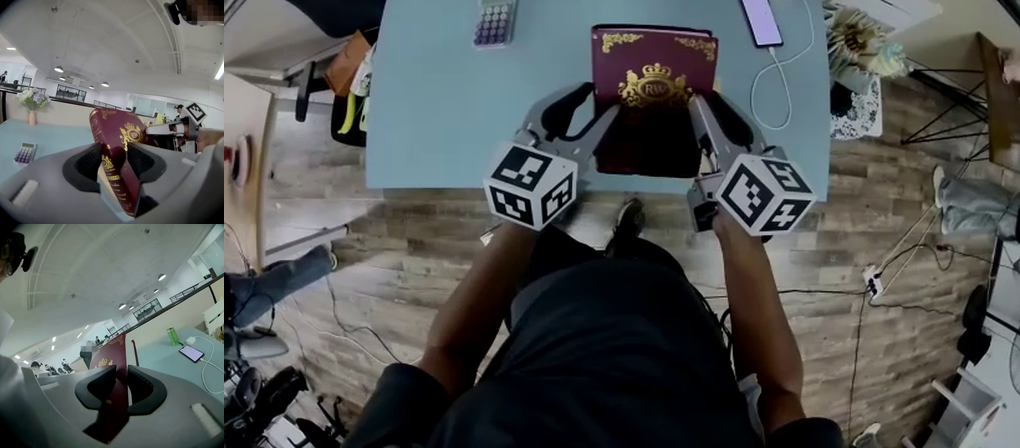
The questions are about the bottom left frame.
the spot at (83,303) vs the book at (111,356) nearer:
book at (111,356)
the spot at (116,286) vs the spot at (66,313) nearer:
spot at (66,313)
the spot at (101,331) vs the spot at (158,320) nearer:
spot at (158,320)
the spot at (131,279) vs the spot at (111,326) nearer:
spot at (131,279)
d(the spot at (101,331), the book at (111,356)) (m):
5.77
